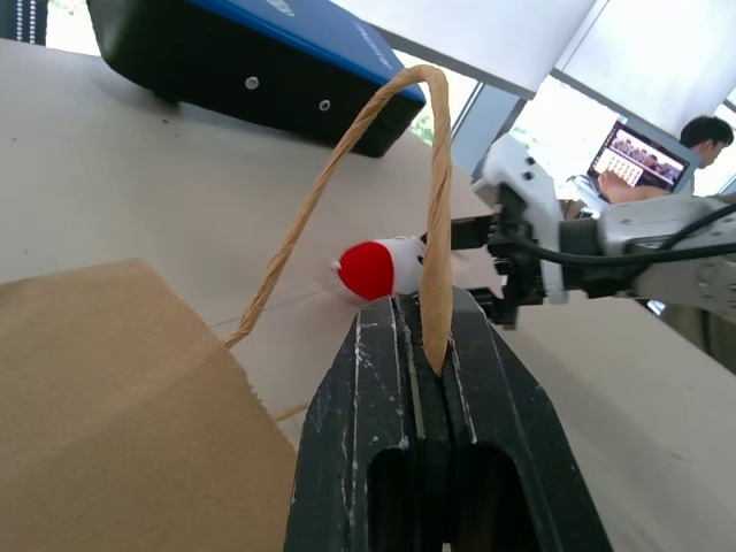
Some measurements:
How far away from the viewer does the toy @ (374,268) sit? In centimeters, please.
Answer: 32.8 cm or so.
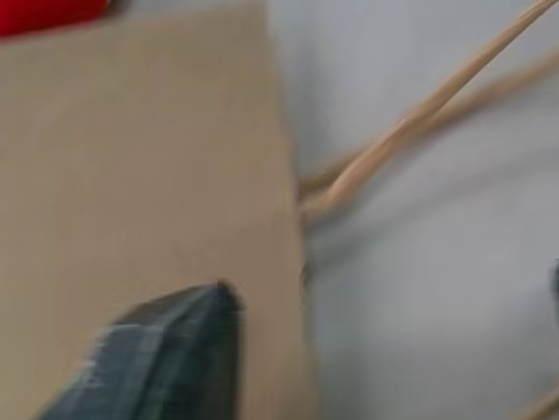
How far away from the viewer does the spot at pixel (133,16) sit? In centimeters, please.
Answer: 23.2 cm or so.
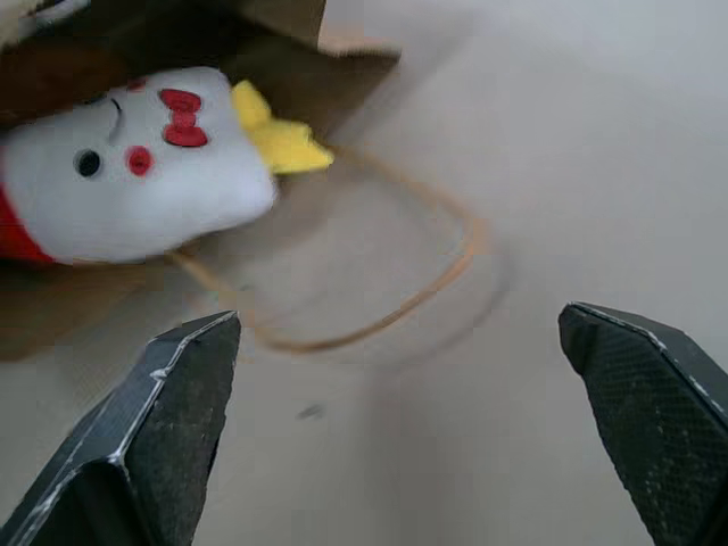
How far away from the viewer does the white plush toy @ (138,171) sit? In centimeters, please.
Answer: 15.3 cm or so.
